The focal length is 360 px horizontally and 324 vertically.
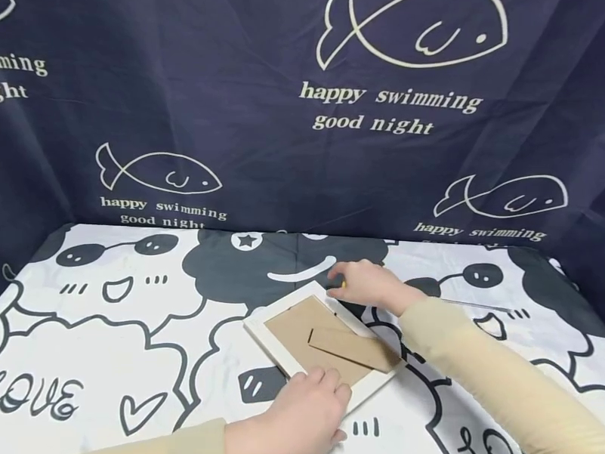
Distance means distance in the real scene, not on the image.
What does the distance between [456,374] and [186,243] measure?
1.651ft

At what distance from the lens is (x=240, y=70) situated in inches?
19.49

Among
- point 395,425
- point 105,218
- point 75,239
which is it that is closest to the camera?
point 395,425

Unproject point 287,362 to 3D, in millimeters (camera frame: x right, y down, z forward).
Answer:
(-22, 215, 499)

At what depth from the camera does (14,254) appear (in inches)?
23.60

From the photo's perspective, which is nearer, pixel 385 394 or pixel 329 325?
pixel 385 394

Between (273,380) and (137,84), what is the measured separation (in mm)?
514

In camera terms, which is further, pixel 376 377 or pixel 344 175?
pixel 344 175

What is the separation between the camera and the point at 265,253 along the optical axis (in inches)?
26.52

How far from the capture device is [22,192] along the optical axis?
1.936 ft

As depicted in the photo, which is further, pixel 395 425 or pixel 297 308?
pixel 297 308

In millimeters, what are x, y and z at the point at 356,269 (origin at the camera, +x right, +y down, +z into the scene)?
(78, 69, 529)

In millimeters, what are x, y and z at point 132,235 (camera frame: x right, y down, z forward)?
(-338, 18, 680)

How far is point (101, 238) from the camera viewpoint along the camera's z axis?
658 mm

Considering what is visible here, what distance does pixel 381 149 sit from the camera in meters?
0.60

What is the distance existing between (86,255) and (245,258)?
0.30 m

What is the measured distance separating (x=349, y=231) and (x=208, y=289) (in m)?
0.32

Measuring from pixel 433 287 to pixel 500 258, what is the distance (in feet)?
0.58

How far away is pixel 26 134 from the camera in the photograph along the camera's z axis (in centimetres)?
57.6

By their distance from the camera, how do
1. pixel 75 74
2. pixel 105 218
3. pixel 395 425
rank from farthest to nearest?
pixel 105 218, pixel 75 74, pixel 395 425

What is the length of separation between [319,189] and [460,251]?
0.32 metres

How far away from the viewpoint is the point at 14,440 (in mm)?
387

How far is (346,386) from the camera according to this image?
42.3cm
